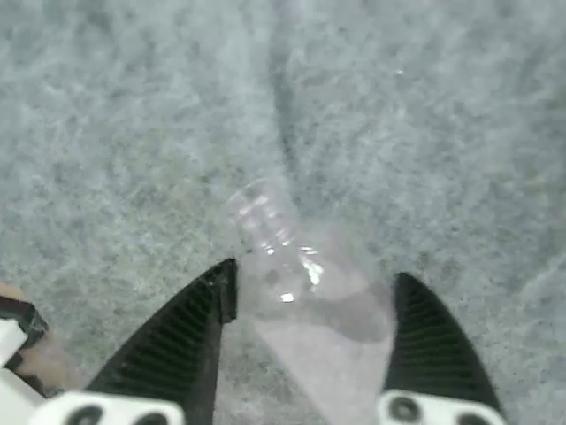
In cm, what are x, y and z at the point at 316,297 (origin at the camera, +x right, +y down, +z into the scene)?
(0.9, 3.1, 14.8)

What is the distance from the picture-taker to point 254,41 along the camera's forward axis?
10.8 cm

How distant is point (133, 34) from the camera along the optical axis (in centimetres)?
11.0

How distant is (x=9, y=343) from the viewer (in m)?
0.15

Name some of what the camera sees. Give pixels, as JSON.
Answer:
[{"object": "clear bottle", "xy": [292, 283]}]

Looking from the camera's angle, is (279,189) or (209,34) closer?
(209,34)

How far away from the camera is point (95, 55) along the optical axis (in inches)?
4.44

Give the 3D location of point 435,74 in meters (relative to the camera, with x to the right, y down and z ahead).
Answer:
(0.039, -0.038, 0.110)

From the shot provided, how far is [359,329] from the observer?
0.15 m

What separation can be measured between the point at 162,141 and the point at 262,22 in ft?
0.15

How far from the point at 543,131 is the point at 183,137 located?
106mm

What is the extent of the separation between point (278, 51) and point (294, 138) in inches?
0.97

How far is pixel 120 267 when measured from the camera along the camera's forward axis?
0.15 meters

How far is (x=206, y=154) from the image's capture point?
0.12m

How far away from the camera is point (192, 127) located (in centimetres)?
12.1

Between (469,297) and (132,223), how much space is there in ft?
0.40

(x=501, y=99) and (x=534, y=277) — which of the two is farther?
(x=534, y=277)

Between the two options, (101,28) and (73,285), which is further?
(73,285)
